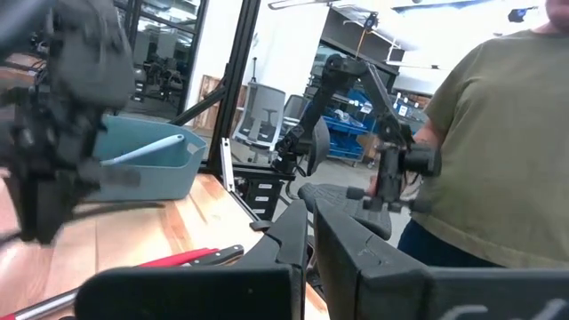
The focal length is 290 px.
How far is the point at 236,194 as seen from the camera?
2.266ft

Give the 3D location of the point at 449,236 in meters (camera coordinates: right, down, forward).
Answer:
(0.318, 0.142, 0.558)

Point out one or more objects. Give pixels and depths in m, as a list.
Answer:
- person (498, 141): 0.500 m

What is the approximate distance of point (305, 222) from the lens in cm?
8.3

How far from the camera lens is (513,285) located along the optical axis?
0.120 ft

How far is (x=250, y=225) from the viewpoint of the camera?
561mm

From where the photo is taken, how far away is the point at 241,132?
10.833 ft

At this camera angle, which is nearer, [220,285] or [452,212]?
[220,285]

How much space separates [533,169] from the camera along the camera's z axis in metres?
0.462

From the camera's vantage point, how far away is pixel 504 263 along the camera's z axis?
48.5 cm

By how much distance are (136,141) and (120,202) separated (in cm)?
17.3

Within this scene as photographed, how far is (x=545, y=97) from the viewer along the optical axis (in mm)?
461

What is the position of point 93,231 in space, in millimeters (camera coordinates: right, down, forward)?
(-281, 100, 415)

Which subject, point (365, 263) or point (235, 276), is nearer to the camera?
point (235, 276)

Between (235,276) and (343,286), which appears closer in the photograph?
(235,276)

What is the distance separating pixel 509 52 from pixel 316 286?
21.20 inches

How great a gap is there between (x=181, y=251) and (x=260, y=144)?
9.143 feet

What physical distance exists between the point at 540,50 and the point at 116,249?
0.740m
